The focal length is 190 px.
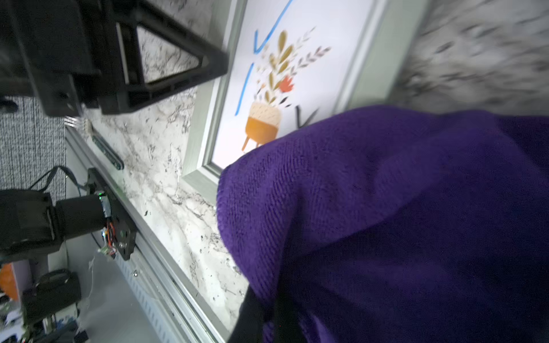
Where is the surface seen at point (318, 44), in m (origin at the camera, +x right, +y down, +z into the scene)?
(0.034, -0.078, 0.130)

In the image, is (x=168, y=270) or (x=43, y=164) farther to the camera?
(x=43, y=164)

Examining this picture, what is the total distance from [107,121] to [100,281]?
322mm

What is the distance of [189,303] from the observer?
0.799ft

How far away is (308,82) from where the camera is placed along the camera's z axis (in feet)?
0.446

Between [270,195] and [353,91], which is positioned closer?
[270,195]

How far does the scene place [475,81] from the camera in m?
0.094

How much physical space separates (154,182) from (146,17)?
207 millimetres

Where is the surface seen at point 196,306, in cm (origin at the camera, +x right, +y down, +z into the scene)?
(-8.8, 16.0, 23.8)

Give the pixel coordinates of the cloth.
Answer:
[401,222]

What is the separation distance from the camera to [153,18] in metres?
0.118

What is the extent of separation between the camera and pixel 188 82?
14.8 centimetres

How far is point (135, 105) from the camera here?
0.127 metres

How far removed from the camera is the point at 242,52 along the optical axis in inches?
6.50

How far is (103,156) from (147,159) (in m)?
0.167

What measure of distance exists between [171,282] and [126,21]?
0.907 ft

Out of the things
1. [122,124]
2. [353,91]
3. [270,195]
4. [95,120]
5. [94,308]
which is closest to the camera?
[270,195]

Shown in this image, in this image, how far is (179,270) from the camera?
0.836 feet
